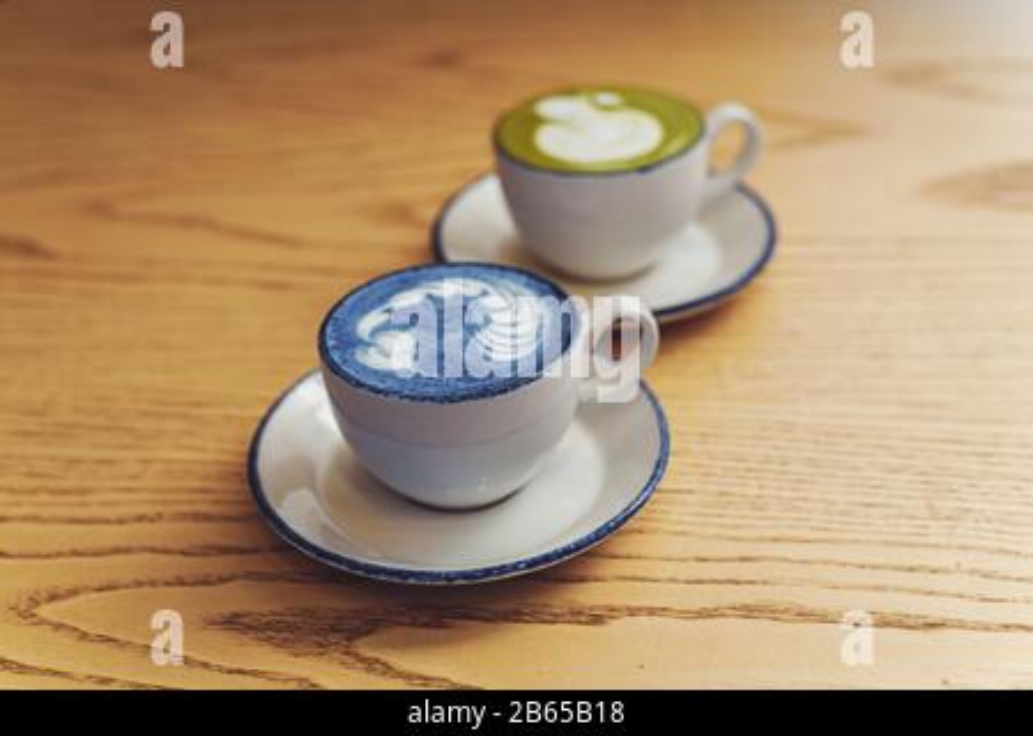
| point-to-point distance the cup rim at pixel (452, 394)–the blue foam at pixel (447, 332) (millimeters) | 36 |
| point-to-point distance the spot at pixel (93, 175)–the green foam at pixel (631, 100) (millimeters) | 294 |
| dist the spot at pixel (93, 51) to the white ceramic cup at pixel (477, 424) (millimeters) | 595 |
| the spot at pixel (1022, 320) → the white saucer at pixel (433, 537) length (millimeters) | 282 |
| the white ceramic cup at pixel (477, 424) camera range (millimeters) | 749 |
